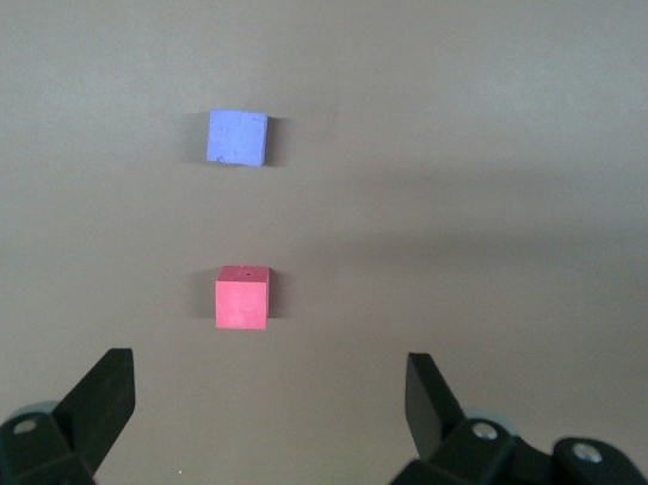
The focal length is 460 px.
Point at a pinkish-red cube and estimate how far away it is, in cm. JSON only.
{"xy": [241, 285], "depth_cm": 54.4}
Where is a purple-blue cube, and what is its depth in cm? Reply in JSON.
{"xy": [236, 132], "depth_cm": 51.4}
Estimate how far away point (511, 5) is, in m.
0.551
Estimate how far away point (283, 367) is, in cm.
62.2
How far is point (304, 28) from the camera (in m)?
0.552
